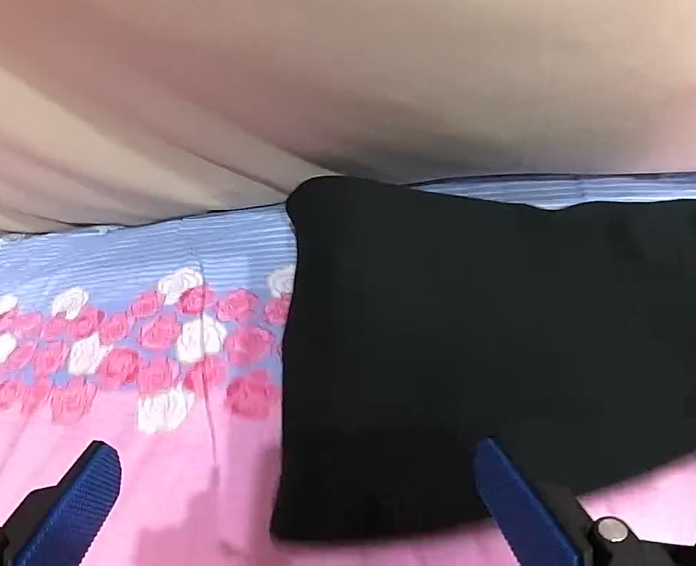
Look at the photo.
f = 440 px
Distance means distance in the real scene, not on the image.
### What's the straight distance from point (437, 486) over to point (400, 208)?
15.8 centimeters

### Which of point (198, 376) and point (267, 175) is at the greater distance from the camera?
point (267, 175)

### Find the distance between point (192, 320) and the camera.
28.3 centimeters

### Which sits further from the lens, point (71, 150) or point (400, 208)?
point (71, 150)

### For this image, determine the depth of point (66, 21).
18.6 centimeters

### What distance separates point (437, 486) from the camera?
14.6 centimeters

### Distance, point (192, 320) to point (66, 21)?
21.8 centimeters

### What's the distance between point (198, 376) and point (267, 175)?
16.8 centimeters

